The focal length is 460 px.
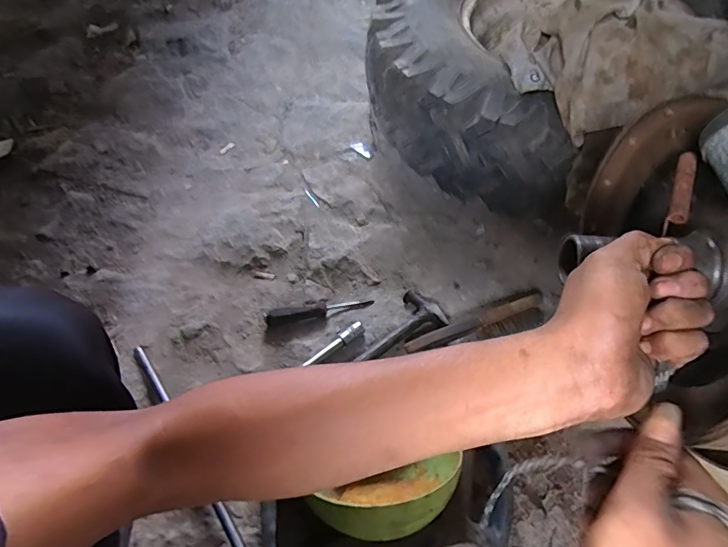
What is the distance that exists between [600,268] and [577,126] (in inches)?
15.90

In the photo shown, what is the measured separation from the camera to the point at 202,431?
25.8 cm

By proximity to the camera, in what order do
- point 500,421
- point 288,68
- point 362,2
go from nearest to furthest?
1. point 500,421
2. point 288,68
3. point 362,2

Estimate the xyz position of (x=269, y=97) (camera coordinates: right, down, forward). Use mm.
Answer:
(-193, -360, 941)

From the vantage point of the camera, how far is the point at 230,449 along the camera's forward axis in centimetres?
26.3

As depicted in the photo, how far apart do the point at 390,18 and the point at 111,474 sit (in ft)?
2.580

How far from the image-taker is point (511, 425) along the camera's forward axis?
0.833 feet

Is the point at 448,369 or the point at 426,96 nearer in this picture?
the point at 448,369

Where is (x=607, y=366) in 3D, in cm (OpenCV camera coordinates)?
(12.6, 4.8, 23.8)

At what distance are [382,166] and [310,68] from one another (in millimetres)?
299

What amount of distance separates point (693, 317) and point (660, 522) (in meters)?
0.113

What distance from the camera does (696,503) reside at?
20.7 centimetres

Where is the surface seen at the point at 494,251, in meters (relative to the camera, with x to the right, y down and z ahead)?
(0.225, -0.037, 0.792)

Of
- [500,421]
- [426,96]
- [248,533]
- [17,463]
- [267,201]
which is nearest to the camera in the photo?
[17,463]

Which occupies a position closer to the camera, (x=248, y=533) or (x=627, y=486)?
(x=627, y=486)

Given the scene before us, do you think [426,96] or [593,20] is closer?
[593,20]

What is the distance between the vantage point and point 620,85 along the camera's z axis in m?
0.570

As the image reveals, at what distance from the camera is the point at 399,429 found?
0.257 metres

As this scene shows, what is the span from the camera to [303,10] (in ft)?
3.407

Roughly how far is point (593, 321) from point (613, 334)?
0.012 m

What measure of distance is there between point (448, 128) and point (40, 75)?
0.800 metres

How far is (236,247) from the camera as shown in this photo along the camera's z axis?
29.74 inches

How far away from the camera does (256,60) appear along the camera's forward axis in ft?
3.185
